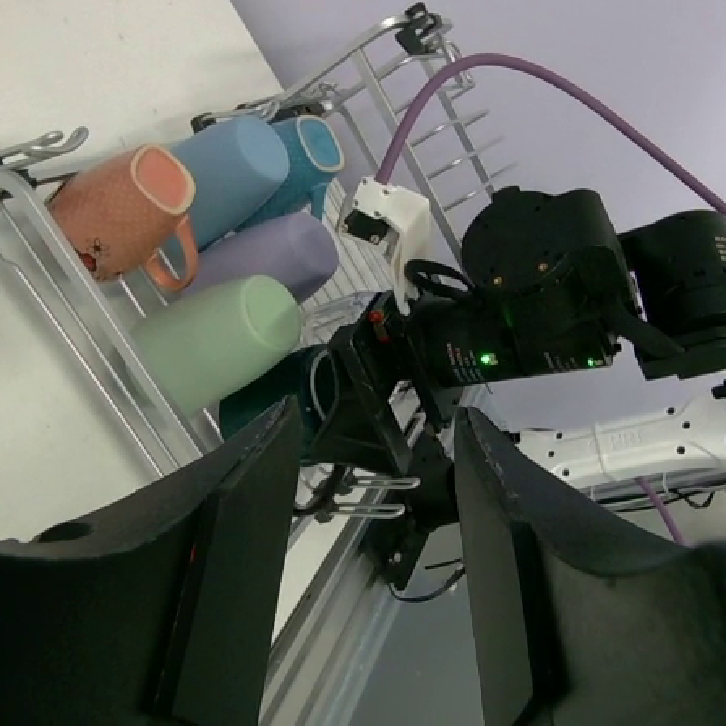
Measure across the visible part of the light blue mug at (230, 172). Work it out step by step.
Physical size ≈ 6.7 cm
Endpoints: (207, 127), (251, 214)
Apparent size = √((251 − 207)² + (214 − 127)²) = 97 px
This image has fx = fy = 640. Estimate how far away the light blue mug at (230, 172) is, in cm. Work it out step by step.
Distance = focal length × physical size / apparent size = 640 × 6.7 / 97 = 44.2 cm
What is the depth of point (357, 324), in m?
0.36
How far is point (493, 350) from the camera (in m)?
0.37
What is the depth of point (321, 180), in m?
0.52
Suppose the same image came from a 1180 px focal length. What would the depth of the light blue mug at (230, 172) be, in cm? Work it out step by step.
Distance = focal length × physical size / apparent size = 1180 × 6.7 / 97 = 81.5 cm
